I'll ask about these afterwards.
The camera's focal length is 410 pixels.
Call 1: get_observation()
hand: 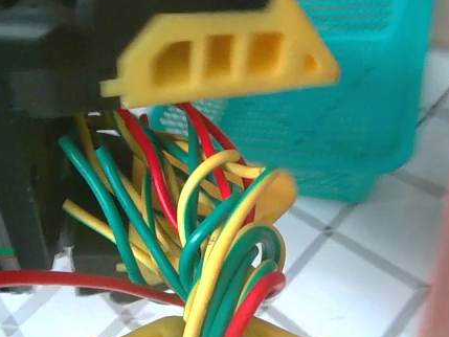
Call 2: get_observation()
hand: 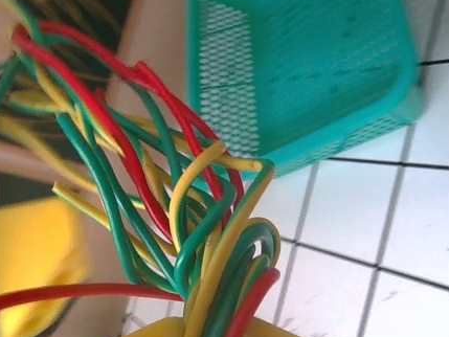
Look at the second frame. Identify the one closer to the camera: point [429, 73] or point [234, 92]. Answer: point [429, 73]
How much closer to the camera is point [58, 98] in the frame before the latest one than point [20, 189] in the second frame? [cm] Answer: 56.8 cm
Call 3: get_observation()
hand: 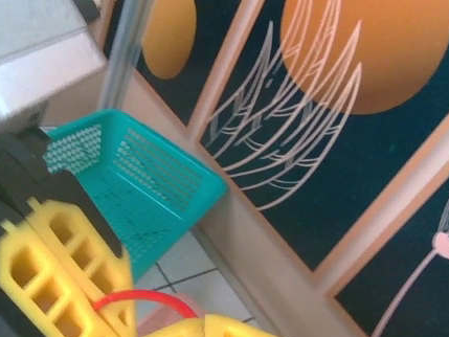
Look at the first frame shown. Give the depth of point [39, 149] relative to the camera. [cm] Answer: roughly 9.0 cm
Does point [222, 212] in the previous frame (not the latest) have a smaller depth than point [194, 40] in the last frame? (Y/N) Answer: Y
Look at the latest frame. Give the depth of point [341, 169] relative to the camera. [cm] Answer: roughly 55.3 cm
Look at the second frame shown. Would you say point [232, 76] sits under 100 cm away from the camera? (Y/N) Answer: Y
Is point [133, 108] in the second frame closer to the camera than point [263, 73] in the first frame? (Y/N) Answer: N
